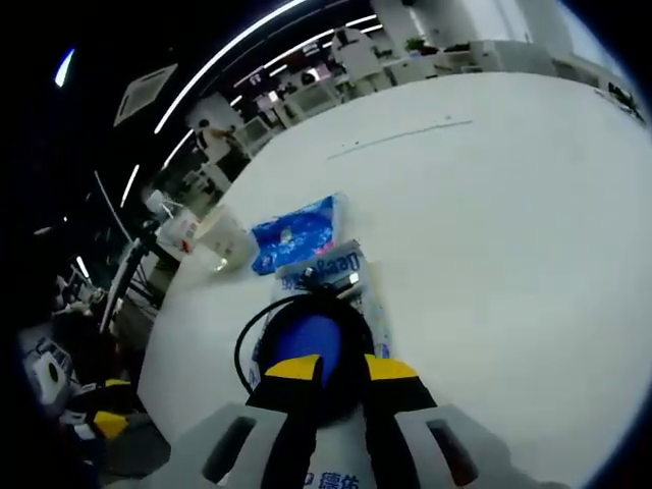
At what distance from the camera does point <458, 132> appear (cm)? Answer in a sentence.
The distance from the camera to point <458, 132> is 27.2 cm.
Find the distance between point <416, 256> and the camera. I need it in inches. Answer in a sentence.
Point <416, 256> sits 7.2 in from the camera.
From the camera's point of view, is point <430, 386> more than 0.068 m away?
Yes.
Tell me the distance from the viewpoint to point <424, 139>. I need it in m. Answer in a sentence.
The z-distance from the camera to point <424, 139> is 0.301 m.
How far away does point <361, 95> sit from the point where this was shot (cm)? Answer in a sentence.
Point <361, 95> has a depth from the camera of 211.2 cm.
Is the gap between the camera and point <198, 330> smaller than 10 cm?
No.
